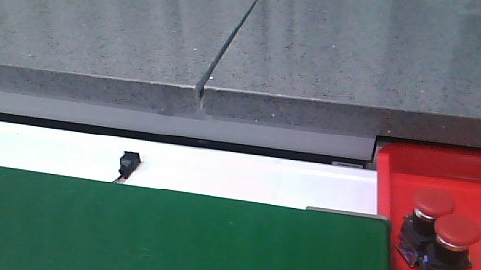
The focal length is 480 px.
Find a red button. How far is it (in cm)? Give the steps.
Location: (435, 202)
Edge pixels: (414, 203), (453, 203)
Apparent size = 453 − 414 = 39 px
Real size ≈ 3.5 cm
Depth = focal length × real size ÷ apparent size = 480 × 3.5 ÷ 39 = 43.1 cm
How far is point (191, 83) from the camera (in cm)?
60.2
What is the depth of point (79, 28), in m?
0.737
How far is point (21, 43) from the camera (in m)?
0.697
